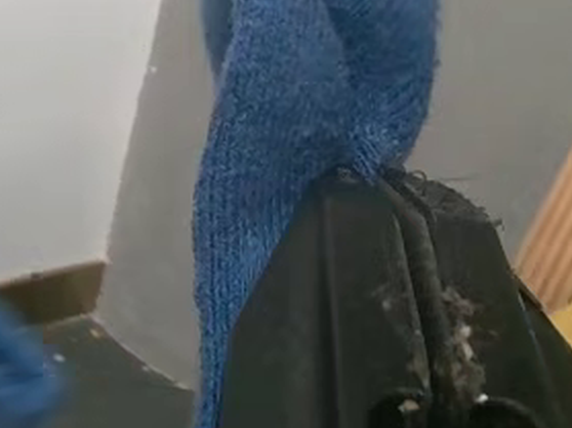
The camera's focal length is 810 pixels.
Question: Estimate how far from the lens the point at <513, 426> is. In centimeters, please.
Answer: approx. 6.3 cm

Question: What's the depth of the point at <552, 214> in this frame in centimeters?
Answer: approx. 58.1 cm

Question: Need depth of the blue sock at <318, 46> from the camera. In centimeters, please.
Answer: approx. 9.1 cm

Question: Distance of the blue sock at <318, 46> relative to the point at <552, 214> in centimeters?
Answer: approx. 52.5 cm

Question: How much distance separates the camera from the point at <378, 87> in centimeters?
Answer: approx. 9.8 cm

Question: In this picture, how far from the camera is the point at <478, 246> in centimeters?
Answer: approx. 8.1 cm

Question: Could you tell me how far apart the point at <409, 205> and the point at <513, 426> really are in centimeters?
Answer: approx. 3.2 cm

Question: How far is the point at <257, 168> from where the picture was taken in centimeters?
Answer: approx. 9.2 cm

